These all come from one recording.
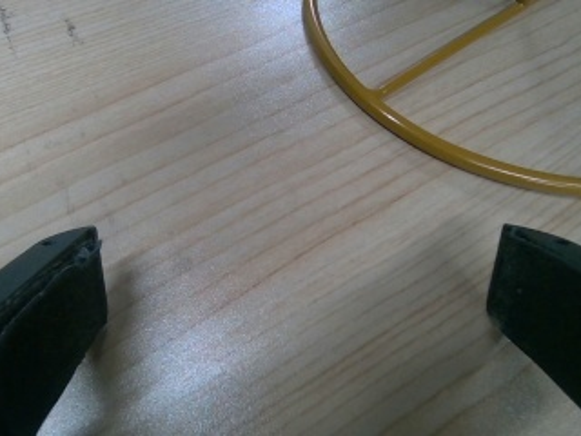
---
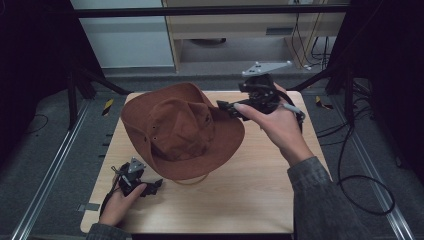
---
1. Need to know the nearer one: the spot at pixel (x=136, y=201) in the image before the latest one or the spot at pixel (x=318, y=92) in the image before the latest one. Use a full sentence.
Comparing the spot at pixel (x=136, y=201) in the image before the latest one with the spot at pixel (x=318, y=92) in the image before the latest one, the nearer to the camera is the spot at pixel (x=136, y=201) in the image before the latest one.
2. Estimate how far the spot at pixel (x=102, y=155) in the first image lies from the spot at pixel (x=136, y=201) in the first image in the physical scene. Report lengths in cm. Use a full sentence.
A straight line from the spot at pixel (x=136, y=201) in the first image to the spot at pixel (x=102, y=155) in the first image would be 2.5 centimetres long.
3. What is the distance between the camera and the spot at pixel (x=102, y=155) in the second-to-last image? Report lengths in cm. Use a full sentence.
Seen from the camera, the spot at pixel (x=102, y=155) in the second-to-last image lies at a depth of 14.4 centimetres.
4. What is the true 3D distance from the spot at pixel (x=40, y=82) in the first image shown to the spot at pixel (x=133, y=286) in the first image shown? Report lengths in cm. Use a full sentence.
The straight-line distance between the spot at pixel (x=40, y=82) in the first image shown and the spot at pixel (x=133, y=286) in the first image shown is 10.2 centimetres.
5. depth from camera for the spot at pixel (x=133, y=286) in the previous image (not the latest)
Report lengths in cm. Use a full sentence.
The distance from the camera to the spot at pixel (x=133, y=286) in the previous image (not the latest) is 12.5 centimetres.
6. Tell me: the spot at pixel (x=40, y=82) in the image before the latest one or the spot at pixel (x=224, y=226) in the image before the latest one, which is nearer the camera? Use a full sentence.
Looking at the spot at pixel (x=40, y=82) in the image before the latest one and the spot at pixel (x=224, y=226) in the image before the latest one, the camera sits closer to the spot at pixel (x=224, y=226) in the image before the latest one.
